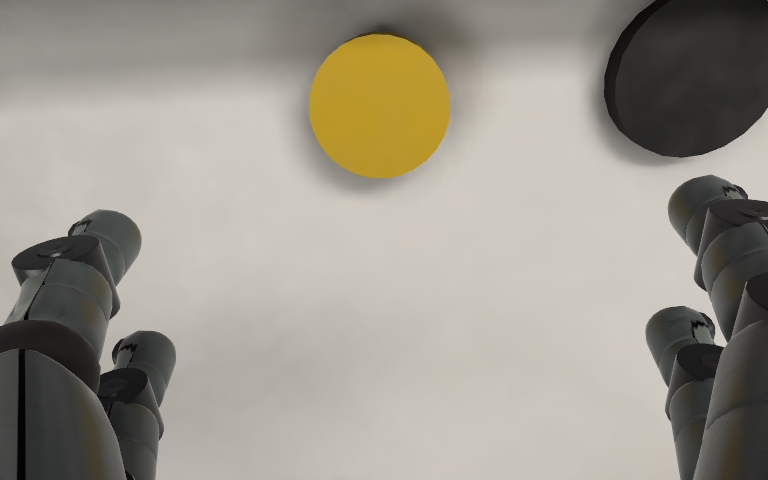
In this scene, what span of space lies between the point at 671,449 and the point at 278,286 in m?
0.457

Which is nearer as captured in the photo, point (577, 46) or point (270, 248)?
point (577, 46)

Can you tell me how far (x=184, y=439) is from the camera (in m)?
0.559

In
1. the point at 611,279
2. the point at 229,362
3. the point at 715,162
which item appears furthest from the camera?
the point at 229,362

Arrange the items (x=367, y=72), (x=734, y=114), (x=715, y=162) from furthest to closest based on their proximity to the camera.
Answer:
(x=715, y=162) > (x=734, y=114) > (x=367, y=72)

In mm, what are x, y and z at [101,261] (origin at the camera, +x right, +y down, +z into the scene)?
(-60, 5, 107)

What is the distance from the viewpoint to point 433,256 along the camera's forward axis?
0.457 meters

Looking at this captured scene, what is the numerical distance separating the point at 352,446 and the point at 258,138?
348 millimetres

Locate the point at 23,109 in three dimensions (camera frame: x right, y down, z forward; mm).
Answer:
(-290, -105, 408)

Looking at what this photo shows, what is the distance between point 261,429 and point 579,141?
0.430 meters

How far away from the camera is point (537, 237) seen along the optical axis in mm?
448

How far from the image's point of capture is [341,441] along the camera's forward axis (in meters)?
0.556

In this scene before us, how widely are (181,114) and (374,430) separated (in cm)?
37.0

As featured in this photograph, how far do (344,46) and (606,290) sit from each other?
31.8cm

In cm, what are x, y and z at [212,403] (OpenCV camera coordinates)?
(-18.1, 17.2, 53.6)

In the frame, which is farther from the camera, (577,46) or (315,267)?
(315,267)

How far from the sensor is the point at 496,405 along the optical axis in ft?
1.738

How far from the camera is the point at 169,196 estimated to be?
438 millimetres

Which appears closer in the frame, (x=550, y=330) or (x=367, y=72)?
(x=367, y=72)

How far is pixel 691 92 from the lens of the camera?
0.364m

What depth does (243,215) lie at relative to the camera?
44.4 centimetres

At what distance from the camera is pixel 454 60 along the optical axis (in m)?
0.386

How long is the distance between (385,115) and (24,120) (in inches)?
11.72
